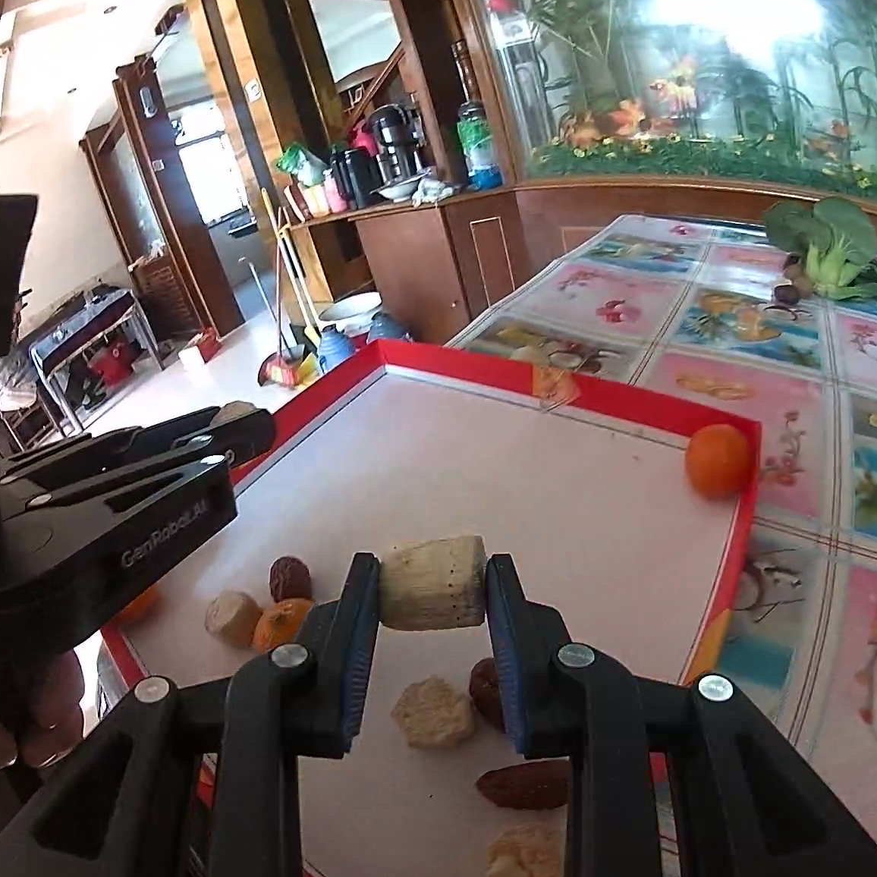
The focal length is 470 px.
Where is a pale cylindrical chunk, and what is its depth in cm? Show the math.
Position in the image: (431, 584)
Endpoints: (431, 541), (434, 629)
Apparent size = sqrt((434 - 431)^2 + (629 - 541)^2) = 88 px
Real size ≈ 2.3 cm
Depth = focal length * real size / apparent size = 470 * 2.3 / 88 = 12.3 cm
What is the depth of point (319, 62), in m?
1.587
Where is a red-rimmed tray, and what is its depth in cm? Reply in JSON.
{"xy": [410, 444], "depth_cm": 27.3}
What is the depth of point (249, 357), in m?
2.796
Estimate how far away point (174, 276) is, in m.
3.205
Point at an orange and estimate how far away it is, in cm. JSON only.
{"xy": [718, 454], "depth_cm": 18.3}
